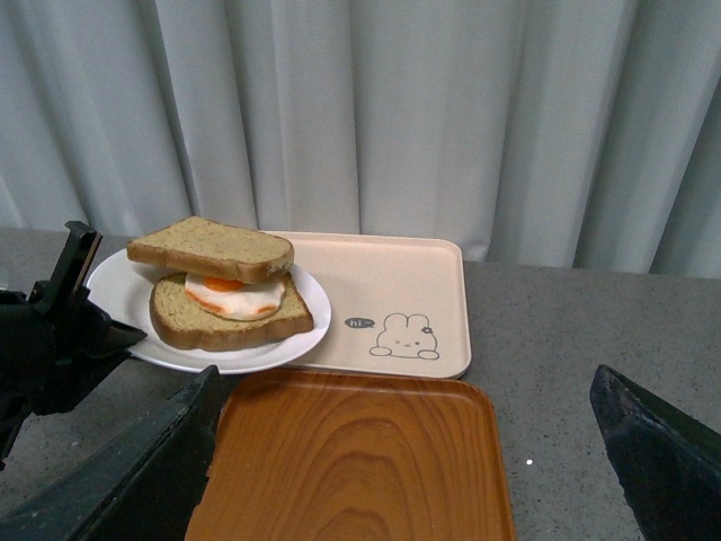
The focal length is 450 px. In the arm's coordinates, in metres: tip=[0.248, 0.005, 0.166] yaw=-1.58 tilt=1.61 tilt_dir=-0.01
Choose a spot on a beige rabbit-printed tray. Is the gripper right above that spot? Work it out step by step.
Beige rabbit-printed tray: at (397, 290)
Where the gripper would land: below the image
Error right in the image ~ 0.025 m
Error up in the image ~ 0.384 m
Image right, in the arm's axes = (cos(yaw), sin(yaw)) = (cos(-1.58), sin(-1.58)) = (-0.009, -1.000)
Image up, in the arm's axes = (-sin(yaw), cos(yaw)) = (1.000, -0.009)
Move = error right * image right + error up * image up = 0.025 * (-0.009, -1.000) + 0.384 * (1.000, -0.009) = (0.384, -0.028) m
Goal = tip + move = (0.248, 0.005) + (0.384, -0.028) = (0.632, -0.023) m
Length of the move = sqrt(0.384**2 + (-0.028)**2) = 0.385 m
Lined up (within 0.02 m)? 0.385 >= 0.02, so no
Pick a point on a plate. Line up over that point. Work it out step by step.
Plate: at (121, 282)
Where the gripper would land: below the image
Error right in the image ~ -0.255 m
Error up in the image ~ 0.311 m
Image right, in the arm's axes = (cos(yaw), sin(yaw)) = (cos(-1.58), sin(-1.58)) = (-0.009, -1.000)
Image up, in the arm's axes = (-sin(yaw), cos(yaw)) = (1.000, -0.009)
Move = error right * image right + error up * image up = -0.255 * (-0.009, -1.000) + 0.311 * (1.000, -0.009) = (0.313, 0.252) m
Goal = tip + move = (0.248, 0.005) + (0.313, 0.252) = (0.561, 0.257) m
Length of the move = sqrt(0.313**2 + 0.252**2) = 0.402 m
Lined up already (within 0.02 m)? 0.402 >= 0.02, so no
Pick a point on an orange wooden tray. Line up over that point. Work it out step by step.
Orange wooden tray: at (327, 455)
Where the gripper would land: below the image
Error right in the image ~ -0.042 m
Error up in the image ~ 0.161 m
Image right, in the arm's axes = (cos(yaw), sin(yaw)) = (cos(-1.58), sin(-1.58)) = (-0.009, -1.000)
Image up, in the arm's axes = (-sin(yaw), cos(yaw)) = (1.000, -0.009)
Move = error right * image right + error up * image up = -0.042 * (-0.009, -1.000) + 0.161 * (1.000, -0.009) = (0.161, 0.041) m
Goal = tip + move = (0.248, 0.005) + (0.161, 0.041) = (0.409, 0.046) m
Length of the move = sqrt(0.161**2 + 0.041**2) = 0.166 m
Lined up already (within 0.02 m)? 0.166 >= 0.02, so no
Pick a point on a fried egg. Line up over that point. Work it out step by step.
Fried egg: at (231, 299)
Where the gripper would land: below the image
Error right in the image ~ -0.136 m
Error up in the image ~ 0.280 m
Image right, in the arm's axes = (cos(yaw), sin(yaw)) = (cos(-1.58), sin(-1.58)) = (-0.009, -1.000)
Image up, in the arm's axes = (-sin(yaw), cos(yaw)) = (1.000, -0.009)
Move = error right * image right + error up * image up = -0.136 * (-0.009, -1.000) + 0.280 * (1.000, -0.009) = (0.281, 0.133) m
Goal = tip + move = (0.248, 0.005) + (0.281, 0.133) = (0.529, 0.138) m
Length of the move = sqrt(0.281**2 + 0.133**2) = 0.311 m
Lined up already (within 0.02 m)? 0.311 >= 0.02, so no
